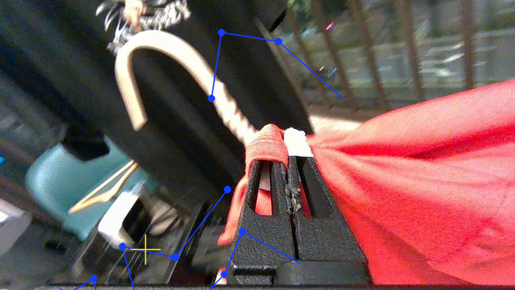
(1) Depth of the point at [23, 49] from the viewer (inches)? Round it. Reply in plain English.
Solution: The depth is 15 in.
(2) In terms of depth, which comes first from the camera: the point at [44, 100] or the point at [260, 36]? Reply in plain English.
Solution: Going with the point at [44, 100].
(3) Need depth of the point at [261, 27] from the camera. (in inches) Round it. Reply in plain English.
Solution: Approximately 21 in.
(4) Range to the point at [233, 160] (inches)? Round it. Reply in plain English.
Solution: It's roughly 23 in from the lens.
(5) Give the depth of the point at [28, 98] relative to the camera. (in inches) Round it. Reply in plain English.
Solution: The point at [28, 98] sits about 16 in away.
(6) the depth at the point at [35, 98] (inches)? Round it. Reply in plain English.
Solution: Somewhere near 16 in.
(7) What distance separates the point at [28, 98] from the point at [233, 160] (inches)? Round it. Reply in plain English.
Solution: ~14 in
